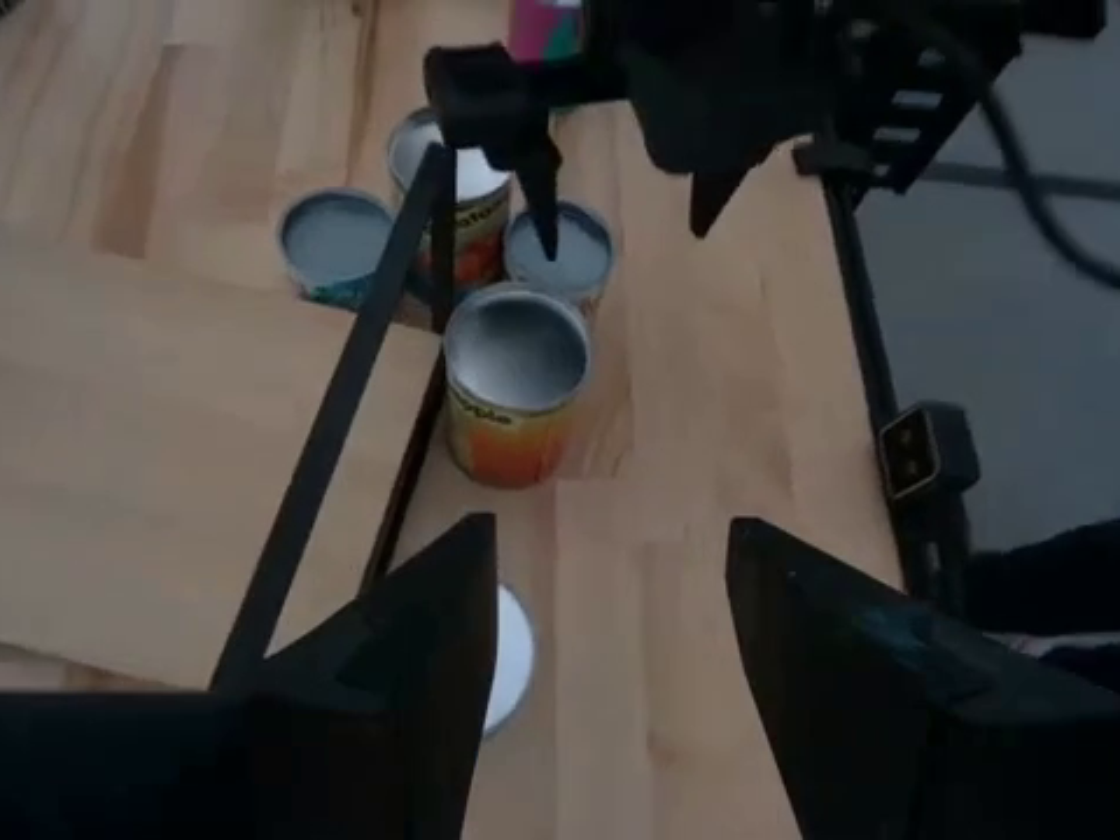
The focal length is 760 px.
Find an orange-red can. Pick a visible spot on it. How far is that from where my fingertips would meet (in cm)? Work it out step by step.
Where the fingertips would meet: at (628, 560), depth ≈ 11.0 cm
Orange-red can: at (519, 358), depth ≈ 34.7 cm
Ahead = object depth - fingertip depth = 34.7 - 11.0 = 23.7 cm
Right of the fingertips ≈ -2.8 cm
Down from the fingertips ≈ -5.1 cm
Total distance = √(ahead² + right² + down²) = √(23.7² + (-2.8)² + (-5.1)²) = 24.4 cm
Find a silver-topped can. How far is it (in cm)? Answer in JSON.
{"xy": [586, 257], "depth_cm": 43.3}
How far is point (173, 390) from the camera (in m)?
0.373
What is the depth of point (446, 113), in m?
0.280
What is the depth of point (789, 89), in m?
0.255
